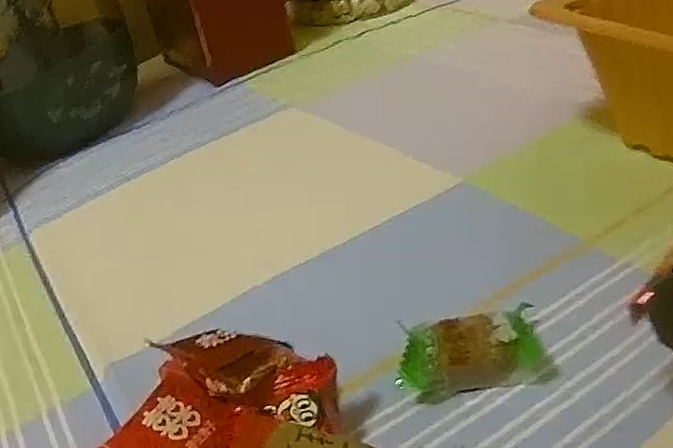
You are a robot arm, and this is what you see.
The length of the green-wrapped candy is about 44 mm.
The span of the green-wrapped candy from edge to edge is 23 mm.
